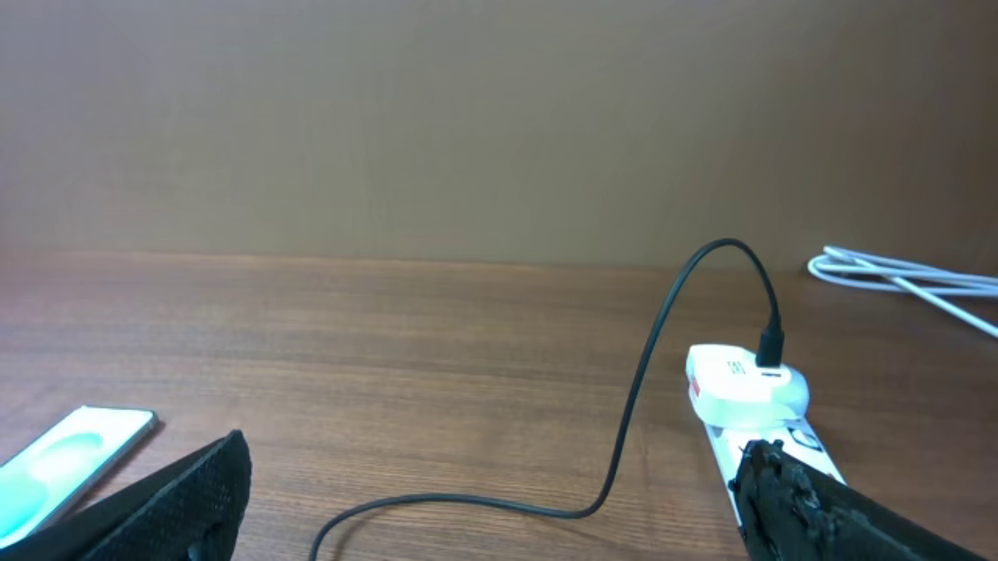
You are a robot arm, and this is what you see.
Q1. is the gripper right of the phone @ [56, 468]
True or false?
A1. True

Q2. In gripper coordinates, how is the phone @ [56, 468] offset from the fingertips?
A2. Left 294 mm, down 184 mm and forward 179 mm

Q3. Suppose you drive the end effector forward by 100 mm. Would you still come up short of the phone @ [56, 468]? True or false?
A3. True

